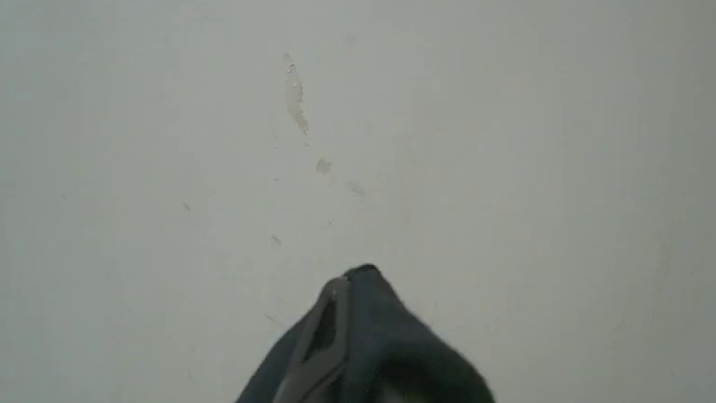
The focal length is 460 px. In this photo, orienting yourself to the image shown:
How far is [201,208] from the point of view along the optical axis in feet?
1.793

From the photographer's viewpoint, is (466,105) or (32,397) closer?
(466,105)

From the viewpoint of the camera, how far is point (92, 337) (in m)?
0.606

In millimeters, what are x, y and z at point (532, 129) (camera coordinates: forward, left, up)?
(434, -161, 66)

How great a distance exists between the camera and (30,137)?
62.2 cm

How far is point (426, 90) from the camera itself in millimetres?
466

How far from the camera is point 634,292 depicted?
409mm

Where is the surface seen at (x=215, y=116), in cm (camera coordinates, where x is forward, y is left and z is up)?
(53.8, 16.5, 9.7)

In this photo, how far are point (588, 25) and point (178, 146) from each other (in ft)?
1.479

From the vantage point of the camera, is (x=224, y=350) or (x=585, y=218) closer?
(x=585, y=218)

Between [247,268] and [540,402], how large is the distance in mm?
340

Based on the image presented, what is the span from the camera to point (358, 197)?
48.7cm

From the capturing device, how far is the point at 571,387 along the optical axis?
0.425 meters

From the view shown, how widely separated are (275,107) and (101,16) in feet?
0.902

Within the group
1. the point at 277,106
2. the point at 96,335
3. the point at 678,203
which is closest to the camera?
the point at 678,203

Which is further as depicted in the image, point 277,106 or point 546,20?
point 277,106

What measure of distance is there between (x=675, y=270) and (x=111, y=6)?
683mm

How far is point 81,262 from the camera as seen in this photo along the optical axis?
60.6 cm

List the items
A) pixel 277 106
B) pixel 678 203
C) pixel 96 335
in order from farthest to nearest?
pixel 96 335
pixel 277 106
pixel 678 203

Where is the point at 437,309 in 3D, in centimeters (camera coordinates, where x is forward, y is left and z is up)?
(46.3, -7.9, -11.0)

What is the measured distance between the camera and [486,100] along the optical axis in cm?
44.8

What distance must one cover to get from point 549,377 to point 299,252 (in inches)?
11.14

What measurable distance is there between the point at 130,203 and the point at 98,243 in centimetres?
7.5
